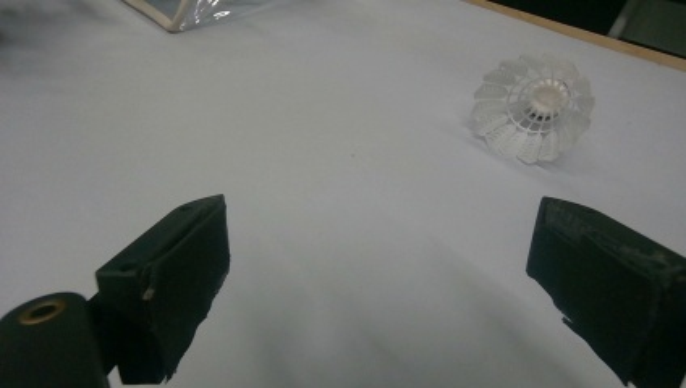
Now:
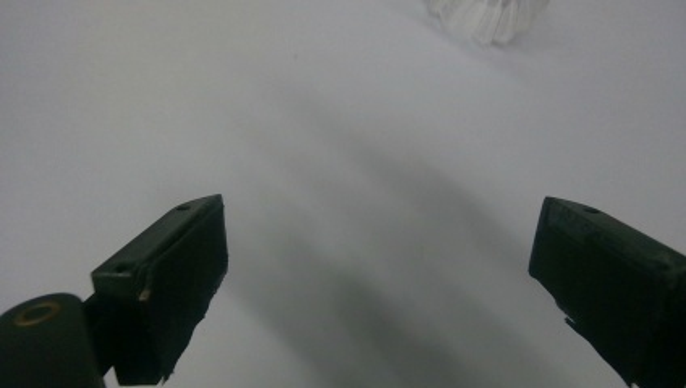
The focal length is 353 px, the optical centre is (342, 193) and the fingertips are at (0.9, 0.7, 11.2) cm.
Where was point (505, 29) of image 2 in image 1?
[549, 152]
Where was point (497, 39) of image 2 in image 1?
[541, 159]
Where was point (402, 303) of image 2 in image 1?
out of view
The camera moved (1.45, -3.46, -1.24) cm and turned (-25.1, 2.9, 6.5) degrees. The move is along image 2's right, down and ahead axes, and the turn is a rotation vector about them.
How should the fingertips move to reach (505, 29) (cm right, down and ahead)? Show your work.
Match in image 1: (549, 152)
Lens distortion: small
Without the rotation = (549, 152) rotated by (25.1, -2.9, -6.5) degrees = (544, -49)
Shift in y = -49 − 29 = -78 px
Pixels from centre = -49 − 193 = -242 px
Depth = (focal length × move down − pixels from centre × move ahead) ÷ shift = (353 × (-3.46) − (-242) × (-1.24)) ÷ (-78) = (-1221.38 − 300.08) ÷ (-78) = -1521.46 ÷ (-78) = 19.5 cm
Right of the camera ≈ 9.1 cm
Down from the camera ≈ -9.2 cm
Offset = (right, down, depth) − fingertips = (9.1, -9.2, 19.5) − (0.9, 0.7, 11.2) = (8.2, -9.9, 8.3) cm
Between the fingers? no
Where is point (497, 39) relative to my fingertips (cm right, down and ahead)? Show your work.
Match in image 1: (541, 159)
Lens distortion: small
Without the rotation = (541, 159) rotated by (25.1, -2.9, -6.5) degrees = (534, -38)
Shift in y = -38 − 39 = -77 px
Pixels from centre = -38 − 193 = -231 px
Depth = (focal length × move down − pixels from centre × move ahead) ÷ shift = (353 × (-3.46) − (-231) × (-1.24)) ÷ (-77) = (-1221.38 − 286.44) ÷ (-77) = -1507.82 ÷ (-77) = 19.6 cm
Right of the camera = (x − centre x) × depth ÷ focal length = (497 − 342) × 19.6 ÷ 353 = 8.6 cm
Down from the camera = (y − centre y) × depth ÷ focal length = (39 − 193) × 19.6 ÷ 353 = -8.6 cm
Offset = (right, down, depth) − fingertips = (8.6, -8.6, 19.6) − (0.9, 0.7, 11.2) = (7.7, -9.3, 8.4) cm
Between the fingers? no
